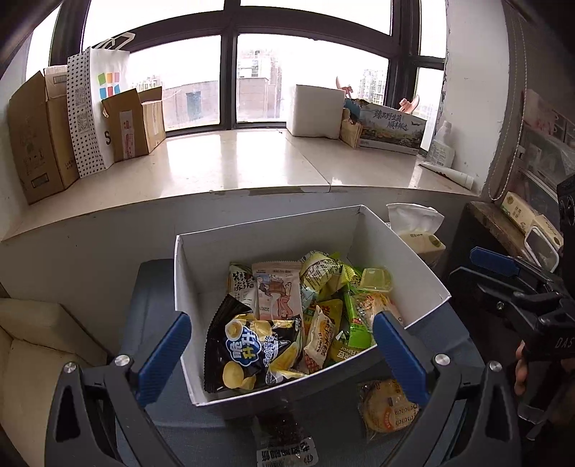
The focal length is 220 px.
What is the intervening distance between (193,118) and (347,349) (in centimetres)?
89.4

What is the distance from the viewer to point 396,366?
0.258ft

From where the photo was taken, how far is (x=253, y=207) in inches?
14.46

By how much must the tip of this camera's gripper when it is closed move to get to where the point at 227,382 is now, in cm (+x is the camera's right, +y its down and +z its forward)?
(-5.3, 9.3, 4.8)

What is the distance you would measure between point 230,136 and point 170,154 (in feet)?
0.71

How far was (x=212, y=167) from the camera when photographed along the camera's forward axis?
16.42 inches

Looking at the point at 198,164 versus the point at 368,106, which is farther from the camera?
the point at 368,106

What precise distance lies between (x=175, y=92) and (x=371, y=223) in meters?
0.83

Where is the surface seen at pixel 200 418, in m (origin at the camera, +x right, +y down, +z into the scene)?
(-0.100, 0.204, 0.194)

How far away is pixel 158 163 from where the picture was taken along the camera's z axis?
0.45m

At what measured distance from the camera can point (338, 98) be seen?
22.60 inches

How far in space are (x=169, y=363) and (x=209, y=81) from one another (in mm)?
896

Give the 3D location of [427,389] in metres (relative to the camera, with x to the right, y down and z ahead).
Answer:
(0.052, 0.051, 0.055)

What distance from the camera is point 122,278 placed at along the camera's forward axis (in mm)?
392

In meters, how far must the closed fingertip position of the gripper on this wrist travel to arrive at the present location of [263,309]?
0.14

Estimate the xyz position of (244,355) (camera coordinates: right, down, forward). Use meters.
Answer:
(-0.037, 0.102, 0.191)

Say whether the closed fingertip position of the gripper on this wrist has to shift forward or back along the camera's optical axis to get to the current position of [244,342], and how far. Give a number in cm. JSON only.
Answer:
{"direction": "forward", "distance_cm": 6.6}

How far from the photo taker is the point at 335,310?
30.8 centimetres

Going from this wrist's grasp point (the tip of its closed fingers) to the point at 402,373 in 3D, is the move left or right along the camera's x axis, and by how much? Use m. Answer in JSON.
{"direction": "right", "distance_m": 0.051}

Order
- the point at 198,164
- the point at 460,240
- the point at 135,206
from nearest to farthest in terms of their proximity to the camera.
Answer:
the point at 135,206, the point at 198,164, the point at 460,240

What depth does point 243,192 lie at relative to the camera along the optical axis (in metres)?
0.35

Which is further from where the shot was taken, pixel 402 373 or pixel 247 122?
pixel 247 122

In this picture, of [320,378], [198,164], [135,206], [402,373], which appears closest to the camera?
[402,373]

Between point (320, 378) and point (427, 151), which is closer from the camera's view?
point (320, 378)

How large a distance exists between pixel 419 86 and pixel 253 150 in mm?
813

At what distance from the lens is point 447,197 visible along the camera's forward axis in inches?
17.67

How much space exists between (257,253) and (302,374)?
7.24 inches
